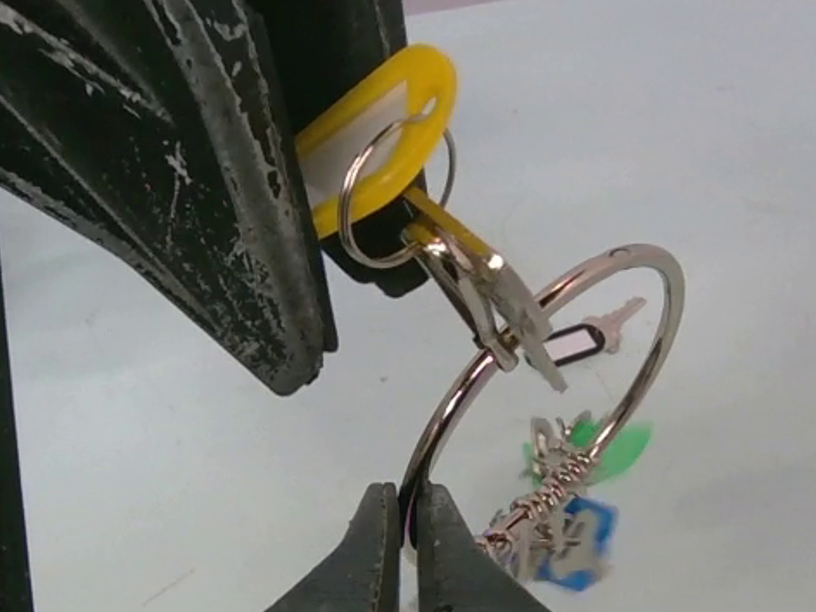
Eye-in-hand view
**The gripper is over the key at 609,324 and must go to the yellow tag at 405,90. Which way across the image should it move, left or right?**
left

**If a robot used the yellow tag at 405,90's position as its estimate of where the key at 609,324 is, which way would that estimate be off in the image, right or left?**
left

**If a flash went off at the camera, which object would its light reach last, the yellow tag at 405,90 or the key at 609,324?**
the key

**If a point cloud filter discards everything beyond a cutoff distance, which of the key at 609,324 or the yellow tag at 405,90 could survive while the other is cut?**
the yellow tag

